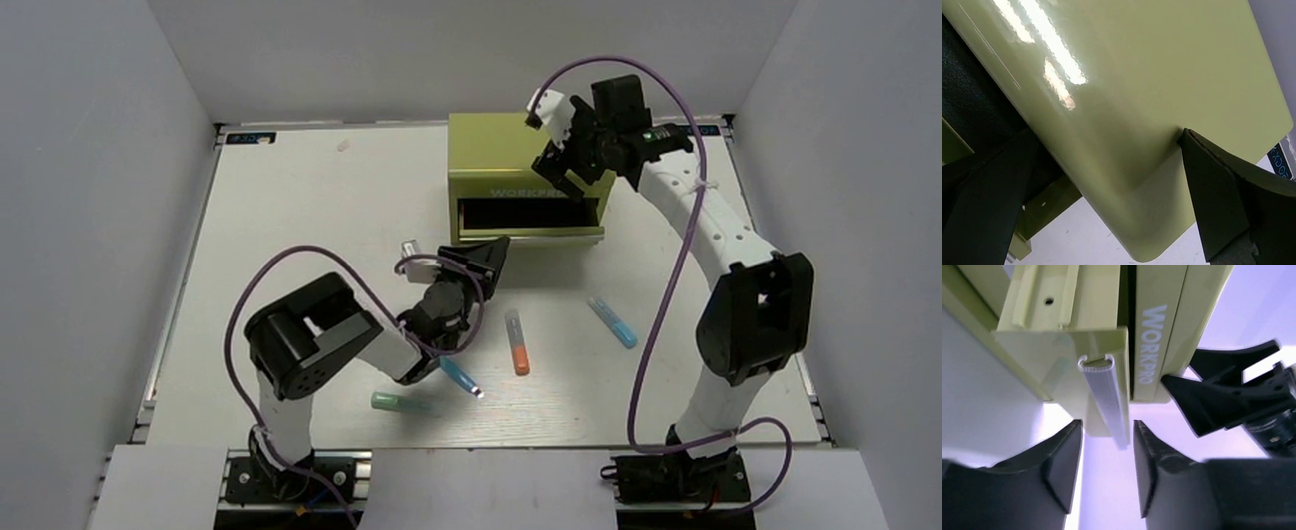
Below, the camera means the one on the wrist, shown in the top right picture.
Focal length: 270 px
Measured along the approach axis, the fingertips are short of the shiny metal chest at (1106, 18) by 3.0 cm.
